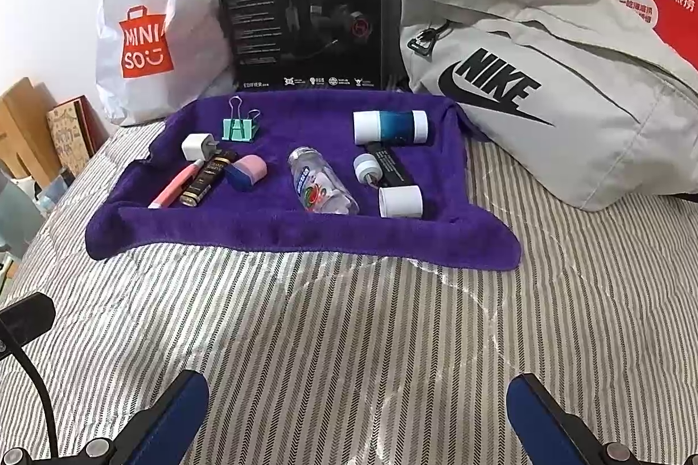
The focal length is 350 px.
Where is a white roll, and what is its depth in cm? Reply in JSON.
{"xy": [397, 200], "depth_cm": 27.2}
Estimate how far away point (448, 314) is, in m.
0.249
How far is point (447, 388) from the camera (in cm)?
21.7
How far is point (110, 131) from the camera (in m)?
0.647
